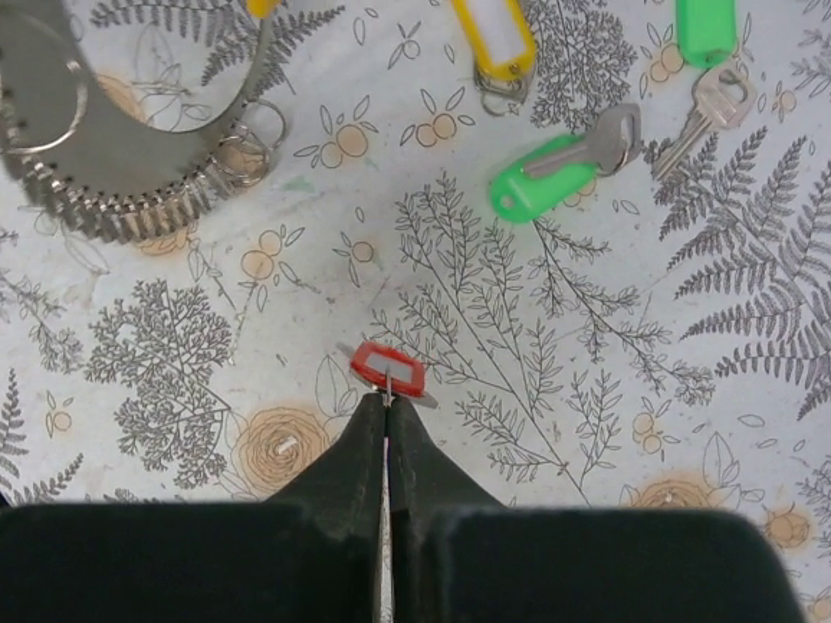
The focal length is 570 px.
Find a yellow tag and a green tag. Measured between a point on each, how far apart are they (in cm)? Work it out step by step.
Yellow tag: at (495, 28), depth ≈ 21.0 cm
Green tag: at (706, 10), depth ≈ 21.5 cm
Difference across the image ≈ 8.3 cm
Depth difference = 21.5 − 21.0 = 0.5 cm
Distance = √(difference across the image² + depth difference²) = √(8.3² + 0.5²) = 8.3 cm
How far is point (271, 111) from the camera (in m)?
0.214
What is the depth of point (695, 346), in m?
0.237
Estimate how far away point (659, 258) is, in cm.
23.1
